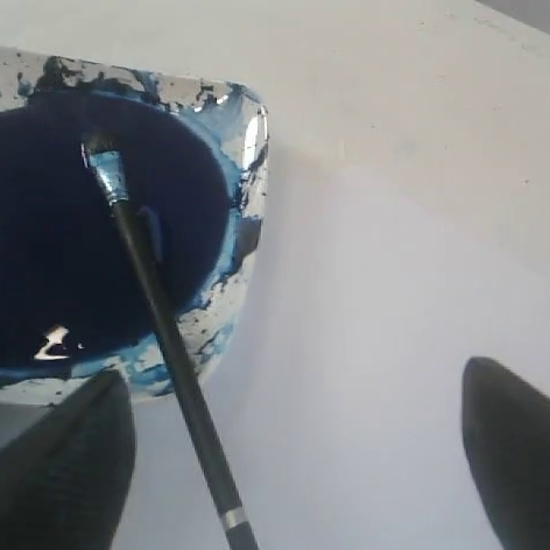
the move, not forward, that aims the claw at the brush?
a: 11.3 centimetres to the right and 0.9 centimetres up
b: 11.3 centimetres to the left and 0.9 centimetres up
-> b: 11.3 centimetres to the left and 0.9 centimetres up
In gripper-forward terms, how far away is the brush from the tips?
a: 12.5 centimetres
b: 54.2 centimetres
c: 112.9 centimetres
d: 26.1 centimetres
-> d: 26.1 centimetres
